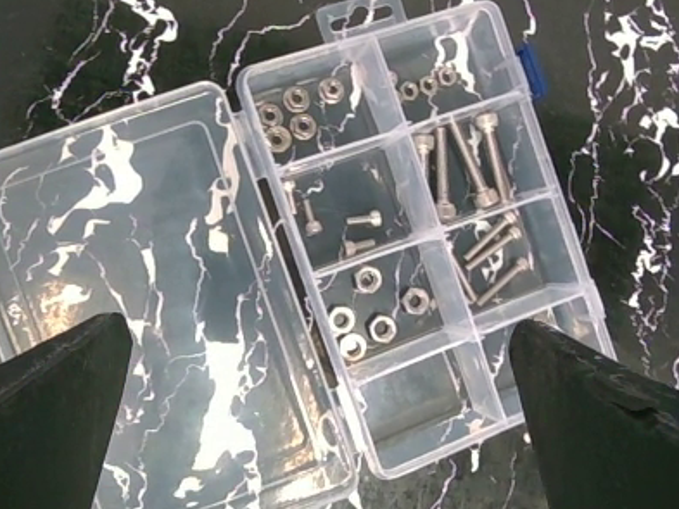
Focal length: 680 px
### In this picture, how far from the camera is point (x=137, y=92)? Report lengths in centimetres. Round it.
~33 cm.

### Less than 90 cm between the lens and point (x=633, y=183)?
Yep.

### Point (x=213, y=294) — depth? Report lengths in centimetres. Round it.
~33 cm.

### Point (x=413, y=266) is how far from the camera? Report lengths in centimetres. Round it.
~35 cm.

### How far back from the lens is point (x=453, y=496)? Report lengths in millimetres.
~355 mm.

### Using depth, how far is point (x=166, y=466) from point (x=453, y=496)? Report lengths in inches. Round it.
~6 in.

